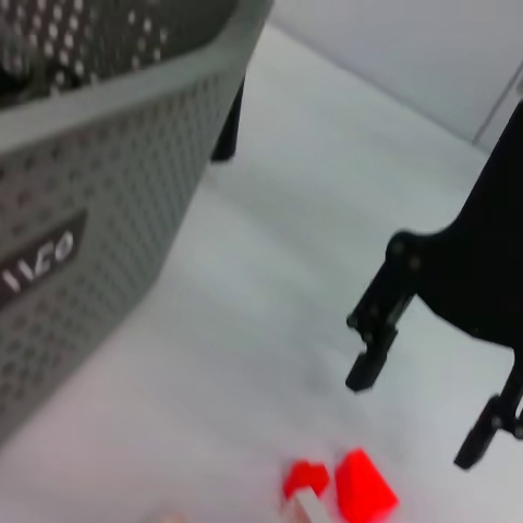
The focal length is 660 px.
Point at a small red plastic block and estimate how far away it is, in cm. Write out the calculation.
Pixel: (367, 498)
Endpoints: (338, 504), (380, 475)
Size in the image = sqrt((380 - 338)**2 + (504 - 475)**2) = 51 px
Real size ~ 2.4 cm
Distance from the camera = focal length * real size / size in the image = 660 * 2.4 / 51 = 31.1 cm
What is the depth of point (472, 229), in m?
0.28
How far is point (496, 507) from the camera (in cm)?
35.8
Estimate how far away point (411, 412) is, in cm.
38.8
